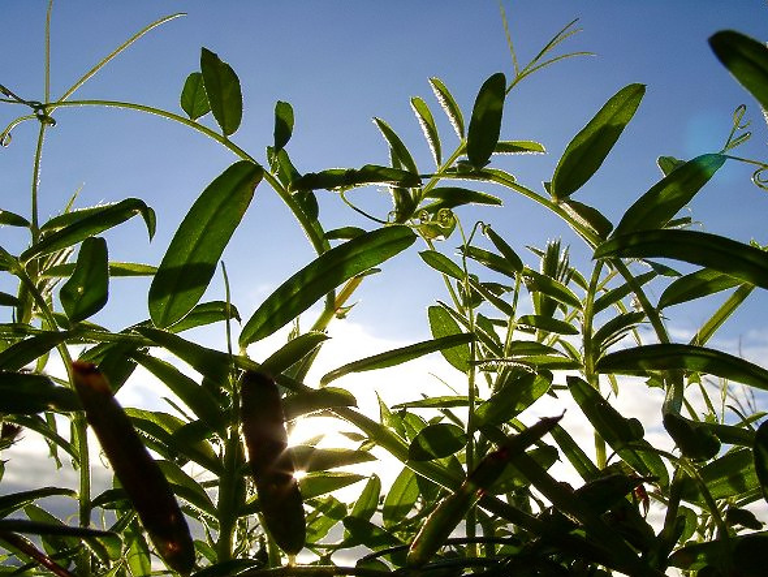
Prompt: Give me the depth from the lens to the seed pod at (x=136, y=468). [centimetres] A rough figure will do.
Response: 14 cm

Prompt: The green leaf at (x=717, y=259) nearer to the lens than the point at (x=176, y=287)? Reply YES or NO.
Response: YES

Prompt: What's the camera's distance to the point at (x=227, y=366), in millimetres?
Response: 191 mm

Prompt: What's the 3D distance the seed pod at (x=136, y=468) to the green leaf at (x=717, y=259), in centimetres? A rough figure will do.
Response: 8 cm

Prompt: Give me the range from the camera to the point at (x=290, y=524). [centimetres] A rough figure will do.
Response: 15 cm

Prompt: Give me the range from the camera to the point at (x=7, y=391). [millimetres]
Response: 163 mm

